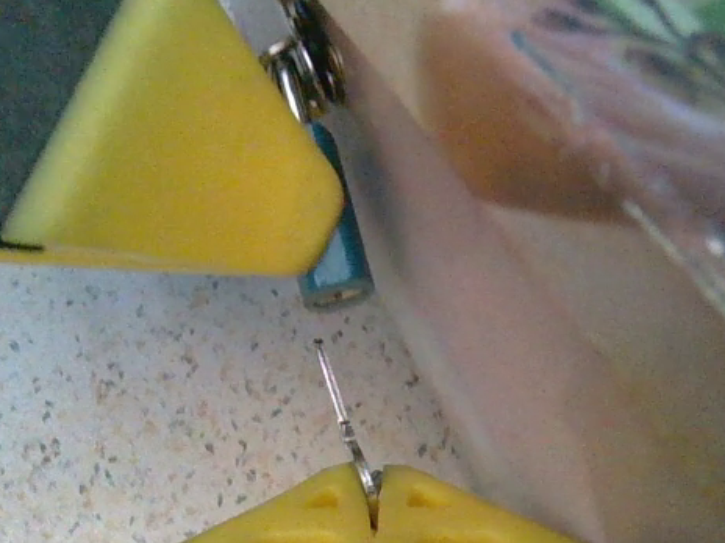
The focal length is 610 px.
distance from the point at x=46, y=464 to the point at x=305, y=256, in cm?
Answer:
12.0 cm
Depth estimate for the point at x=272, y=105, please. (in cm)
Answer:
7.2 cm
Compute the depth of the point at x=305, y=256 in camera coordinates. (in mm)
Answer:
83 mm
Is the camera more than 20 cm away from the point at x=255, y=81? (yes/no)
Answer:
no
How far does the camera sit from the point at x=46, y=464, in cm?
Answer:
16.0 cm
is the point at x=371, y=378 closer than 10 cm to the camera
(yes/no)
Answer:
no
